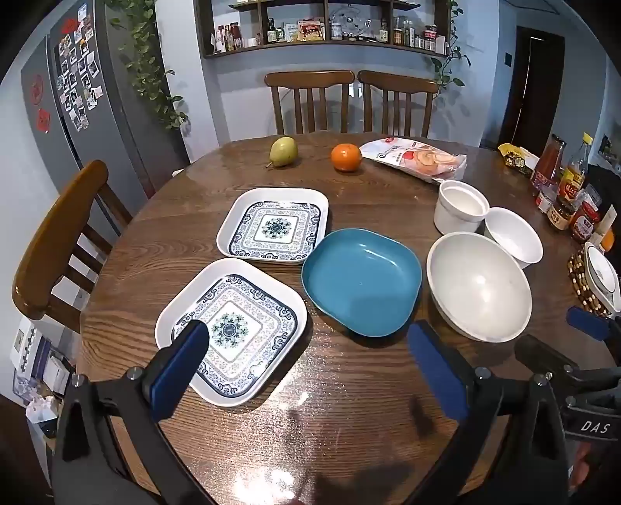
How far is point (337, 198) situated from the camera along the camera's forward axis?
0.388 m

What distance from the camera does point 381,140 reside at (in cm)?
51.8

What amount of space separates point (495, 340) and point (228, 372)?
0.260m

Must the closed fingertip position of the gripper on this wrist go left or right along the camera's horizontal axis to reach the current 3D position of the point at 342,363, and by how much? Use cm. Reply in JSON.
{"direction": "right", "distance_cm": 3.1}

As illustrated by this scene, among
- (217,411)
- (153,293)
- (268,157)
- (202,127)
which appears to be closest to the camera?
(217,411)

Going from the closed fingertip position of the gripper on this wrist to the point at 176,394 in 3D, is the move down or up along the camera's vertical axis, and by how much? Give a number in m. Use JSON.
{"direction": "down", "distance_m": 0.020}

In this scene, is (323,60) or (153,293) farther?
(323,60)

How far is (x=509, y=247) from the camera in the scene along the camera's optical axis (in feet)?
0.977

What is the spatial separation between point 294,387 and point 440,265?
20.5 cm

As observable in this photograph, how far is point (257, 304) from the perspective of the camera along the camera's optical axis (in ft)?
0.864

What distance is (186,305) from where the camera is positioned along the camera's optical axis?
257mm

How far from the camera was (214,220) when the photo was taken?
1.219ft

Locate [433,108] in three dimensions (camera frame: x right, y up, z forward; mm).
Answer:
(762, 914, 1144)

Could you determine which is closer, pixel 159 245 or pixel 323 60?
pixel 159 245

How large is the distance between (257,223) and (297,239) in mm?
71

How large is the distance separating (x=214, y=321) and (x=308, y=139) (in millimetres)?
505

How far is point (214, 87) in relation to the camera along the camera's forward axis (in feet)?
3.406

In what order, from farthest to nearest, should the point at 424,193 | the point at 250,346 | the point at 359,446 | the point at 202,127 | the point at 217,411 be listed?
the point at 202,127, the point at 424,193, the point at 250,346, the point at 217,411, the point at 359,446

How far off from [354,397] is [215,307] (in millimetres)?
183

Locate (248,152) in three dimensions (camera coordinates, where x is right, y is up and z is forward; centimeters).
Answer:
(-15.7, 25.1, 53.7)

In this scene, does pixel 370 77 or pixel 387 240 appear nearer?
pixel 387 240

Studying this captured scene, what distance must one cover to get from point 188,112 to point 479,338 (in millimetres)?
1503

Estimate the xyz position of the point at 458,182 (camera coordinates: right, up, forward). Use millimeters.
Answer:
(231, 113, 313)

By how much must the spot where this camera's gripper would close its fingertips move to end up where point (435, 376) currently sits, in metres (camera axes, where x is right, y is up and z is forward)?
(0.051, -0.015, -0.051)

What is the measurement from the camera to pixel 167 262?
31.4 centimetres

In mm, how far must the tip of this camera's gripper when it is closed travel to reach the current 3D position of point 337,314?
122

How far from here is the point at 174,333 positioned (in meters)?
0.237
